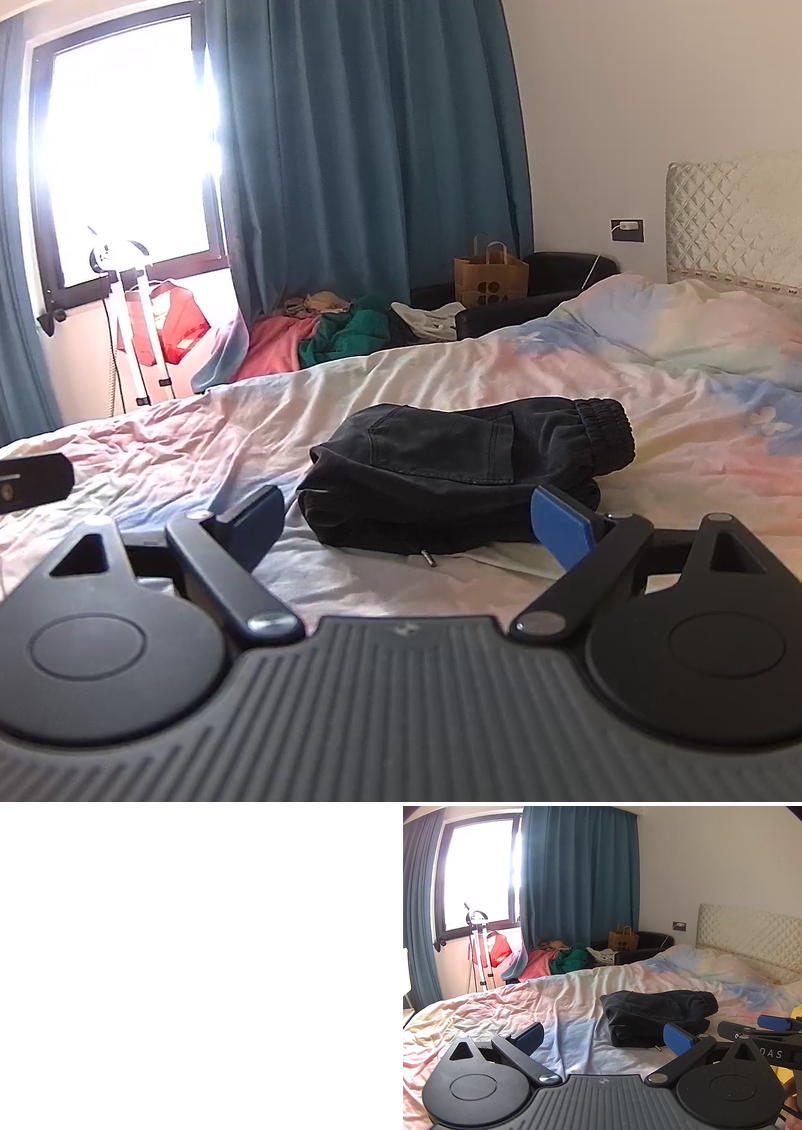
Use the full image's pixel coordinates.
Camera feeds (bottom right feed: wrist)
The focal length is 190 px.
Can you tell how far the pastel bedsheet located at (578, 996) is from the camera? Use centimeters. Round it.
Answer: 79 centimeters or so.
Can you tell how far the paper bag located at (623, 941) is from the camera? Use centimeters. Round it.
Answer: 192 centimeters or so.
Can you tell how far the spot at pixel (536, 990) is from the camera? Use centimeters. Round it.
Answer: 81 centimeters or so.
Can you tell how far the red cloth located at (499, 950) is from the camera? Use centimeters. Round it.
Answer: 133 centimeters or so.
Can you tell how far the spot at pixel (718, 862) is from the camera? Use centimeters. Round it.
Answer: 112 centimeters or so.
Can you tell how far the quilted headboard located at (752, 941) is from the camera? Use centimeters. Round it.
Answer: 102 centimeters or so.
